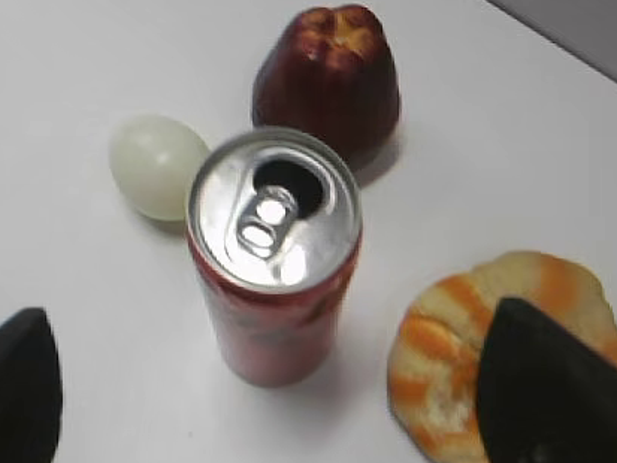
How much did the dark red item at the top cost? I can't tell its price from the photo.
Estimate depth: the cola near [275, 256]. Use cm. 22.1 cm or so.
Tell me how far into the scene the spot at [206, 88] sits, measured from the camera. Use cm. It's roughly 41.0 cm from the lens.
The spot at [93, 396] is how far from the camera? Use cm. 34.4 cm, roughly.
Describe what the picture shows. An opened red can stands on a white surface with a dark red apple-like fruit, a pale egg-shaped object and an orange-striped bun-like item around it, and two dark gripper fingers show at the edges.
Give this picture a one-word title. Snacks
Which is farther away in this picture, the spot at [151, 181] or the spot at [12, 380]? The spot at [151, 181] is further.
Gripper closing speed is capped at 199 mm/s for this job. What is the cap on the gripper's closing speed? 199 mm/s
